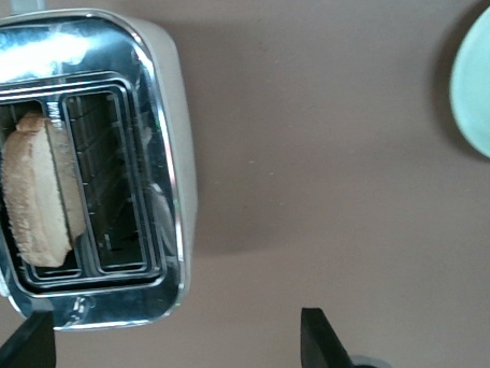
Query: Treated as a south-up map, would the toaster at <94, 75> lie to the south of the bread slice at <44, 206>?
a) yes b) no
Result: a)
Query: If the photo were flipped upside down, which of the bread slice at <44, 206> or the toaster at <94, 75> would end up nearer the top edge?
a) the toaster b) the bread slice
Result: b)
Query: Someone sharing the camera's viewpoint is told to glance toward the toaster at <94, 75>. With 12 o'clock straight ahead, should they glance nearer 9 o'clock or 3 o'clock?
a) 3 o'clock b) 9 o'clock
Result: b)
